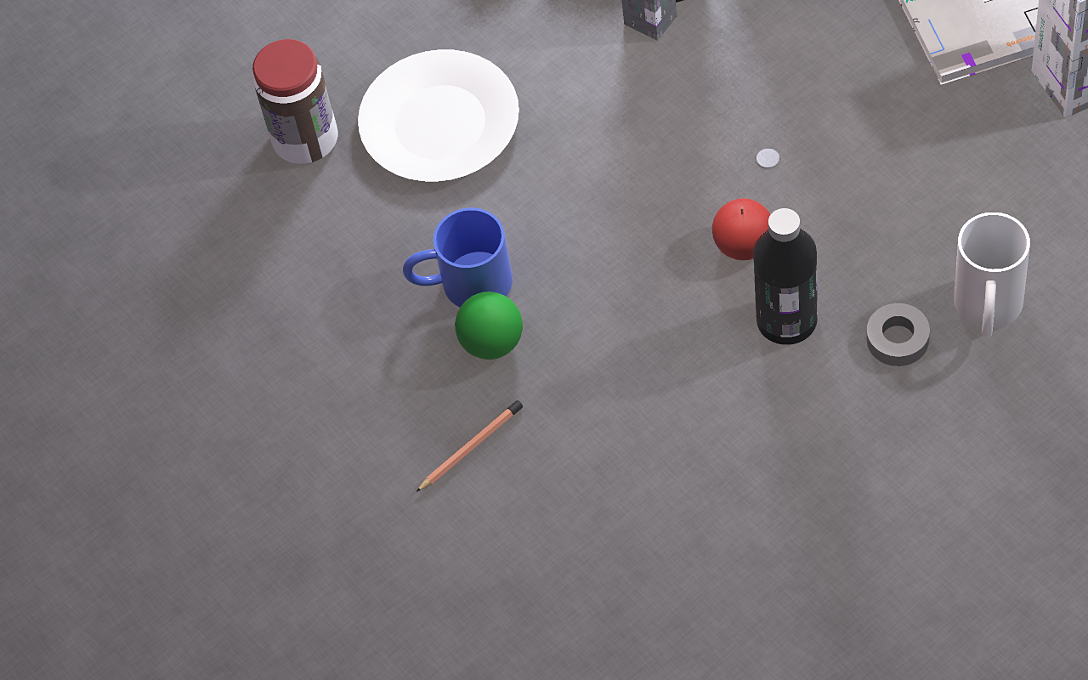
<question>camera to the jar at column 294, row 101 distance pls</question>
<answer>approx. 2.82 meters</answer>
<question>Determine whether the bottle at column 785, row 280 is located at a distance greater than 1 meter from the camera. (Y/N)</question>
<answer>Y</answer>
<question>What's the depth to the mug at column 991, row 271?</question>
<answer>approx. 2.64 meters</answer>
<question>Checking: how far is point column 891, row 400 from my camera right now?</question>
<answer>approx. 2.70 meters</answer>
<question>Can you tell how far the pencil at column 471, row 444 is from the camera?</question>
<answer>approx. 2.71 meters</answer>
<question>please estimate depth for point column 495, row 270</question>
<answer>approx. 2.76 meters</answer>
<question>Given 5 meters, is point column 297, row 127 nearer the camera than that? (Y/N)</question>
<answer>Y</answer>
